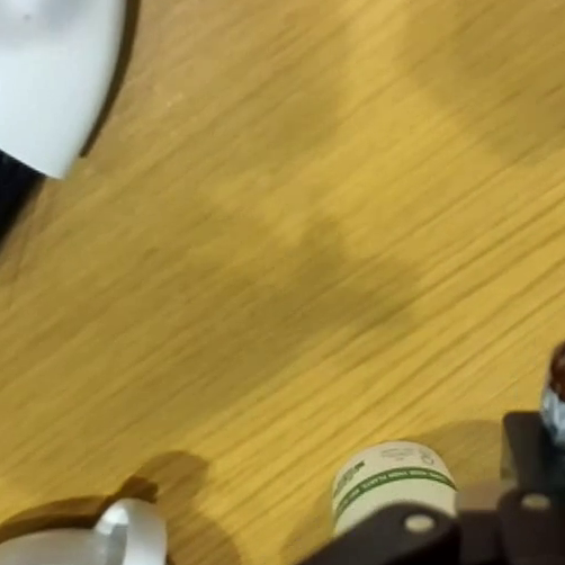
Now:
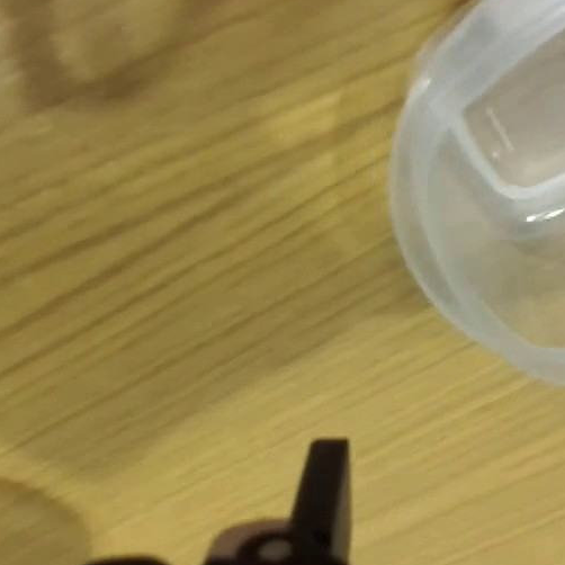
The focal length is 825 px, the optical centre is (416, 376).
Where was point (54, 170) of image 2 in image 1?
out of view
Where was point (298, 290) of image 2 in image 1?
out of view
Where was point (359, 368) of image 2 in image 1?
out of view
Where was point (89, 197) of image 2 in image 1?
out of view
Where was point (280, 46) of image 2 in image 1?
out of view
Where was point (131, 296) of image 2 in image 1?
out of view
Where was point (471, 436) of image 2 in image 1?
out of view
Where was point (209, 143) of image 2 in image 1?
out of view
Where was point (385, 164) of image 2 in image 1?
out of view
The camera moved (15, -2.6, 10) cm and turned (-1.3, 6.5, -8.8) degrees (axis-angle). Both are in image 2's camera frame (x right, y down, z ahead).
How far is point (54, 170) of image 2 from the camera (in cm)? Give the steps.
Same point in image 1: out of view, so can't triangulate
Estimated depth ~ 25.4 cm
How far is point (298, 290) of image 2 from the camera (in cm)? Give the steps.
Same point in image 1: out of view, so can't triangulate
Estimated depth ~ 30.0 cm
